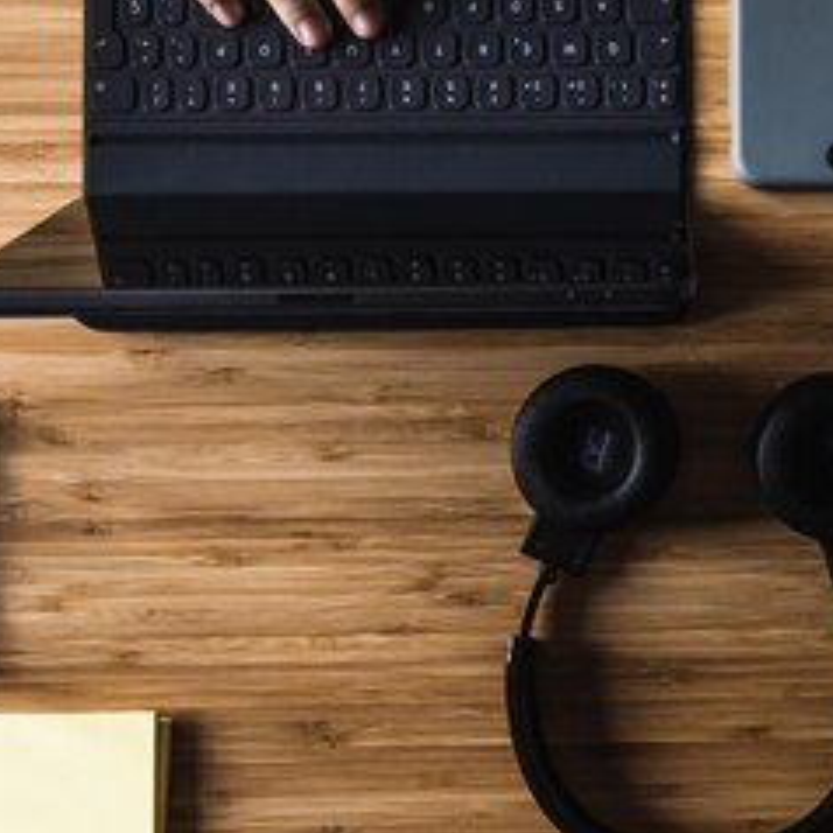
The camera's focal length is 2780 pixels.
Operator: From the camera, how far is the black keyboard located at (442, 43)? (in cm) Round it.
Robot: approx. 116 cm
